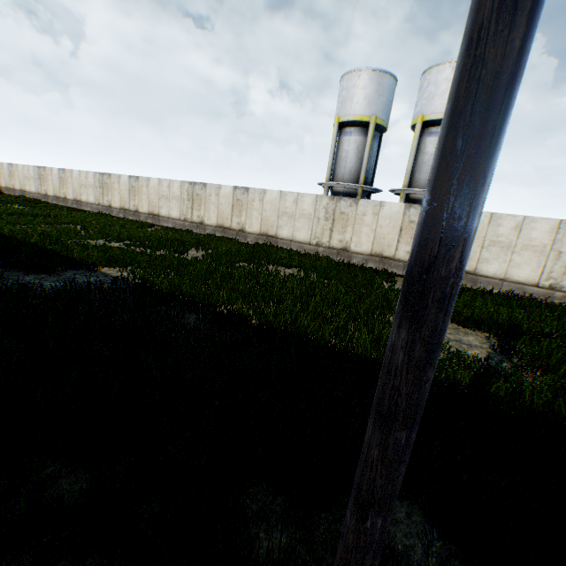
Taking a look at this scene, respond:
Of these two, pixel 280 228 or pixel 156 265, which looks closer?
pixel 156 265

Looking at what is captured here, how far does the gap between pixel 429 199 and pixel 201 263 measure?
1095 centimetres

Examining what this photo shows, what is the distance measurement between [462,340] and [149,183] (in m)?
23.8

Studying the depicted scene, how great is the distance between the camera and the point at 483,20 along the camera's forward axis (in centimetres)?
92

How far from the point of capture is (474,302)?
32.5 ft

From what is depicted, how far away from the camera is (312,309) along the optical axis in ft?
24.2

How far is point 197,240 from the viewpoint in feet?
54.2

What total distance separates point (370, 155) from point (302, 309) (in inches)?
728

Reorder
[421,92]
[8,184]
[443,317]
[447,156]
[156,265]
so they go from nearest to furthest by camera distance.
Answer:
[447,156] < [443,317] < [156,265] < [421,92] < [8,184]

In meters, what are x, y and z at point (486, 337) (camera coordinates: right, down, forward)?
(5.71, 1.52, 7.92)

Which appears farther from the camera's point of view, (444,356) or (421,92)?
(421,92)

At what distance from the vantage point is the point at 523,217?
12398mm

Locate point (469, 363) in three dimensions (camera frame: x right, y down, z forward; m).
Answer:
(3.74, 1.61, 5.68)

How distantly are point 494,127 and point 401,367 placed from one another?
37.4 inches

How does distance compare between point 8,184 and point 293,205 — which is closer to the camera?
point 293,205

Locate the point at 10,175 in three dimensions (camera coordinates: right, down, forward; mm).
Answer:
(-32356, -12743, 33562)

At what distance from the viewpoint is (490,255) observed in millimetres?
13180

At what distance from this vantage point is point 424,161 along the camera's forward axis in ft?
62.6

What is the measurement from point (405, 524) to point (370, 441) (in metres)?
2.13

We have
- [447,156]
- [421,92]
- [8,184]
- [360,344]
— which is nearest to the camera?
[447,156]

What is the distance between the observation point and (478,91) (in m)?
0.95

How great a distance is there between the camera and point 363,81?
1958cm

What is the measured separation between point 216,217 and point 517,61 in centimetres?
2054
